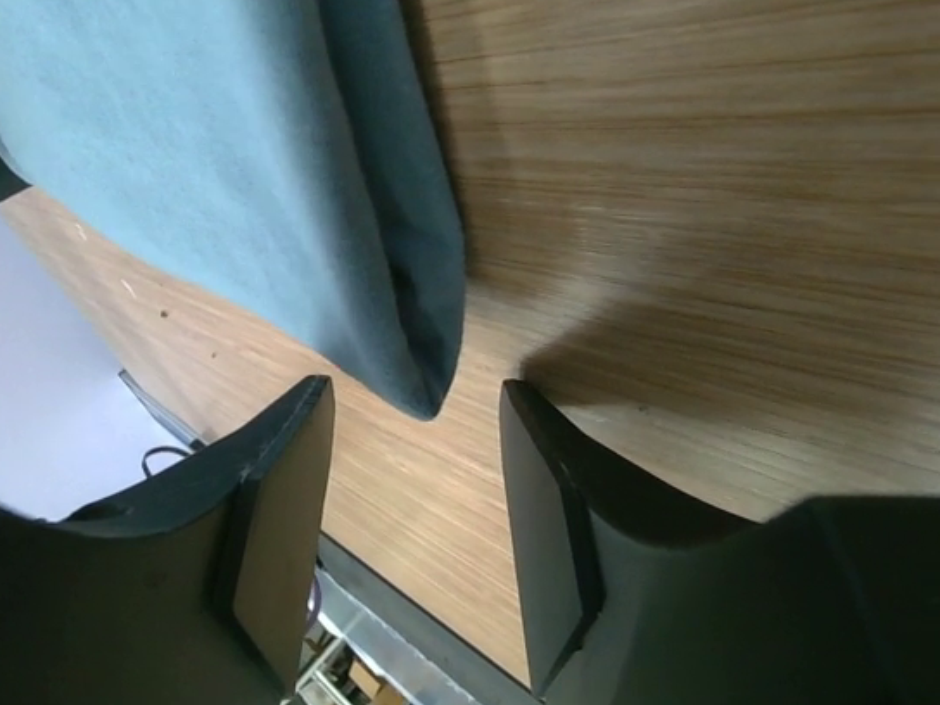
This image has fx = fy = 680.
(1) Is the large slate blue-grey cloth t-shirt located at <187, 63> still farther away than 2 centimeters along the line the tool tip is pointing?
Solution: yes
(2) For alignment with the large slate blue-grey cloth t-shirt located at <187, 63>, would you move the gripper left or right?
Solution: left
